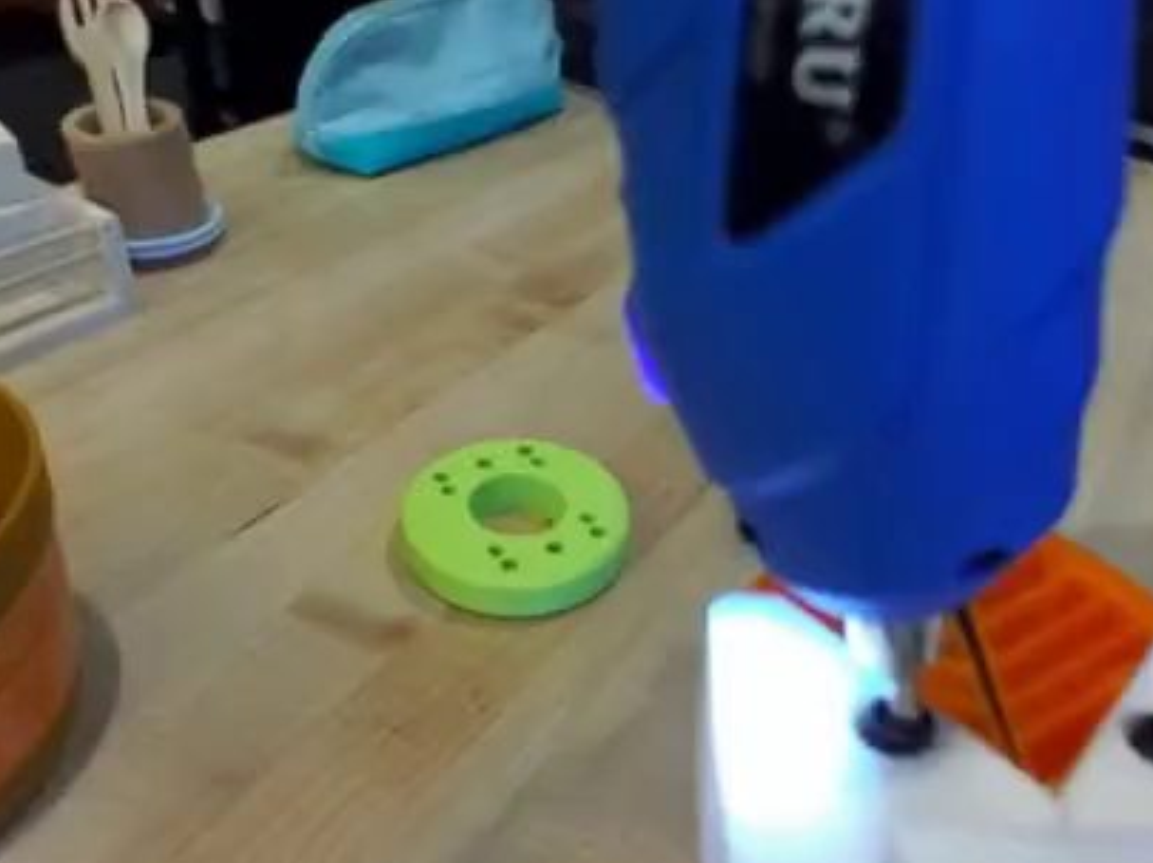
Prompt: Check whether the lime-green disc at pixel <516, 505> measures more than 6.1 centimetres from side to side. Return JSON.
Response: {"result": true}

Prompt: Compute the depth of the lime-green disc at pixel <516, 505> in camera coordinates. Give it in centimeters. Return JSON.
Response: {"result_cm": 42.5}

